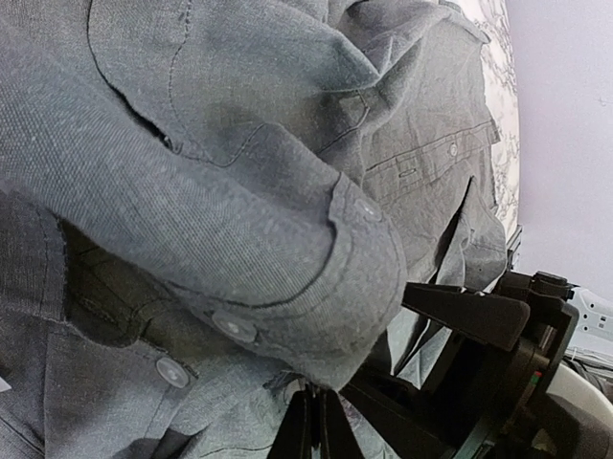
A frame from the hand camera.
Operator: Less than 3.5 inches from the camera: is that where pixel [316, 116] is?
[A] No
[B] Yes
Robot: A
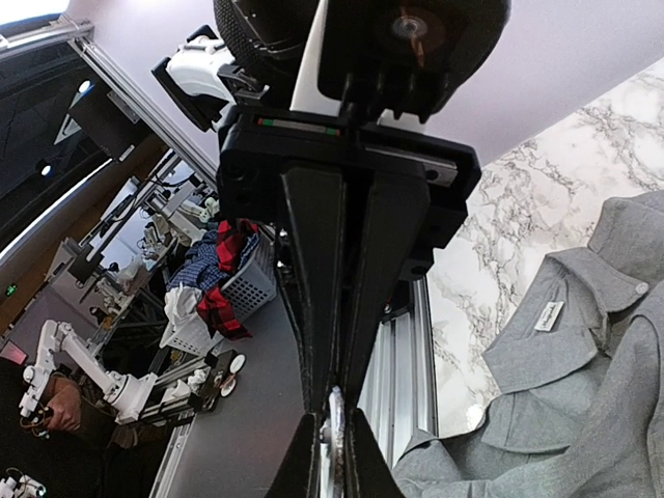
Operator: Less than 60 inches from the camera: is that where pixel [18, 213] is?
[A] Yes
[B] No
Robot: B
